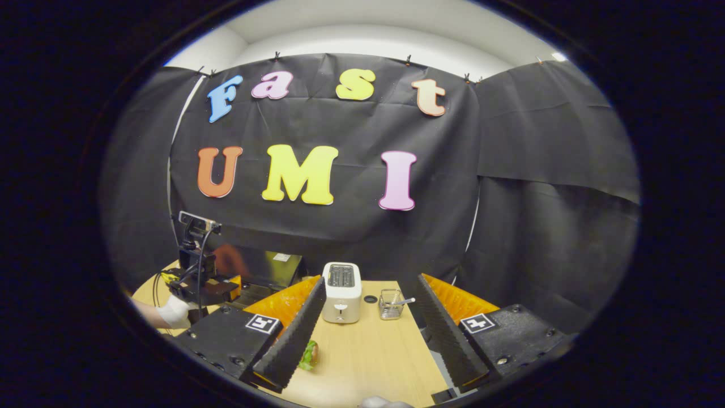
* **depth reading for the toaster at (341, 292) (centimetres):** 44.0
* **d_depth(the point at (387, 175), the oven at (266, 268)) (centimetres):** 33.8
* **the point at (465, 136) camera range (centimetres):** 78.4
* **the point at (371, 178) camera depth (centimetres):** 78.5
* **depth to the point at (370, 166) (centimetres):** 78.2
* **Euclidean distance the toaster at (341, 292) to the point at (465, 136) (centimetres):** 97.6
